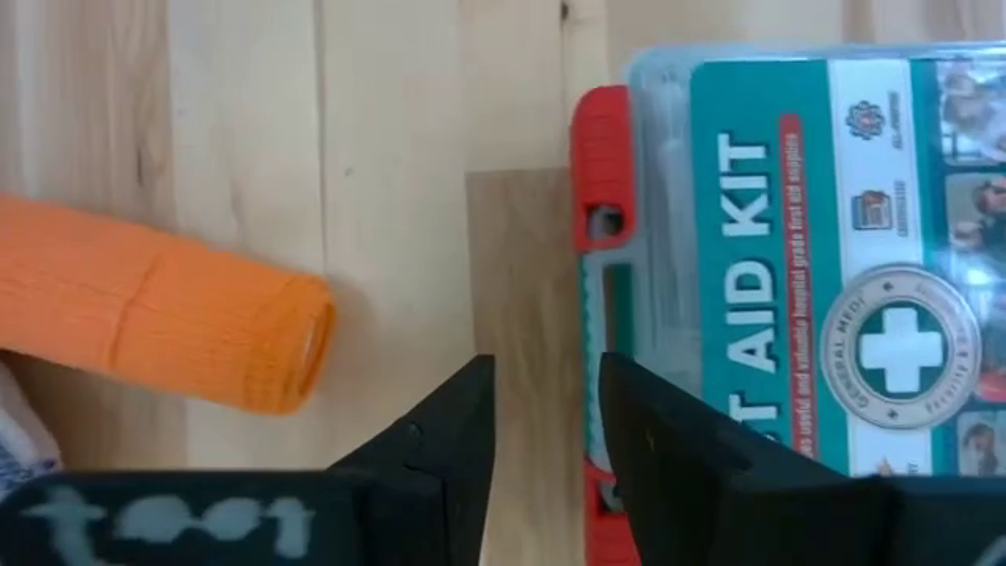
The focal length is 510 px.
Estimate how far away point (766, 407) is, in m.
0.104
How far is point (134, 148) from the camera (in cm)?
14.8
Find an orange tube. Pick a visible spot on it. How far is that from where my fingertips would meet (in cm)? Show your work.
Where the fingertips would meet: at (554, 377), depth ≈ 11.0 cm
Orange tube: at (148, 308), depth ≈ 11.6 cm
Forward = object depth − fingertip depth = 11.6 − 11.0 = 0.6 cm
Right of the fingertips ≈ -9.2 cm
Down from the fingertips ≈ -1.4 cm
Distance = √(forward² + right² + down²) = √(0.6² + (-9.2)² + (-1.4)²) = 9.3 cm
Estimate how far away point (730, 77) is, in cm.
10.7
